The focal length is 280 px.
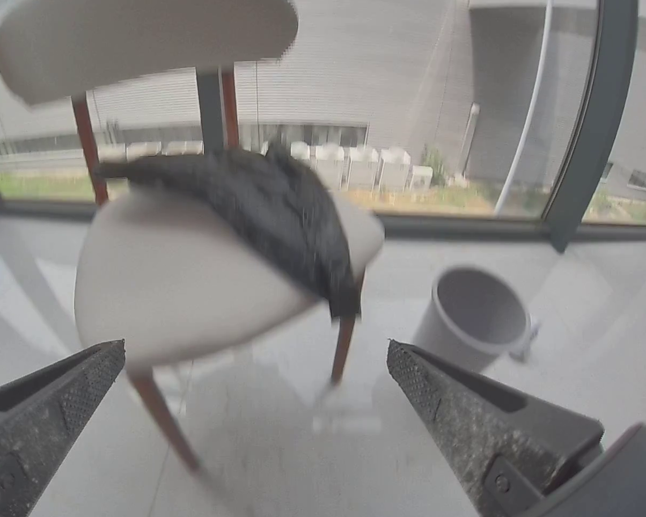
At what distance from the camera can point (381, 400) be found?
65.1 centimetres

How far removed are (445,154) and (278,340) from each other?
0.852 meters

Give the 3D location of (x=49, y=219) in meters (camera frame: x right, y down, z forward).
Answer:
(-1.328, -0.143, 0.939)

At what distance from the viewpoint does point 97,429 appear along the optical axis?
1.492 feet

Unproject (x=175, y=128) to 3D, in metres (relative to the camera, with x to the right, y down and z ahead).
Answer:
(-0.490, -0.441, 0.788)

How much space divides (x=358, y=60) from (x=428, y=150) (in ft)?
1.331

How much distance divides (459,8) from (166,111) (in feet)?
3.410

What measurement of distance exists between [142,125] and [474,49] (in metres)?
1.177

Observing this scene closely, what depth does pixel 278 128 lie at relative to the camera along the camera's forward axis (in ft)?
2.823

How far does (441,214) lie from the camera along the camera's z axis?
114.4 centimetres

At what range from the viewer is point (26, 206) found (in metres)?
0.899

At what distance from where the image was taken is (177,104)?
737 millimetres

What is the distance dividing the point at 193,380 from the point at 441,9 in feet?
4.156

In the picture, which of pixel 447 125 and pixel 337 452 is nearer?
pixel 337 452

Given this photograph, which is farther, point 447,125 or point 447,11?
point 447,125

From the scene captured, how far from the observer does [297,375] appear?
0.673 metres

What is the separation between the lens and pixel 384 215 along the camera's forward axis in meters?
1.123

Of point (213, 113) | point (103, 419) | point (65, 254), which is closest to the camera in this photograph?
point (103, 419)

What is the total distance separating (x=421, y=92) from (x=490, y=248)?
2.285 ft

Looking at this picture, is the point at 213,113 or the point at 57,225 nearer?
the point at 213,113

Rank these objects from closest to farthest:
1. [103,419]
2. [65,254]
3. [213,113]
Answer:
1. [103,419]
2. [213,113]
3. [65,254]

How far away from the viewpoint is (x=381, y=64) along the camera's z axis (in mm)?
763

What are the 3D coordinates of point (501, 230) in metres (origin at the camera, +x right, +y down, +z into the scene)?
(0.780, -0.094, 1.164)
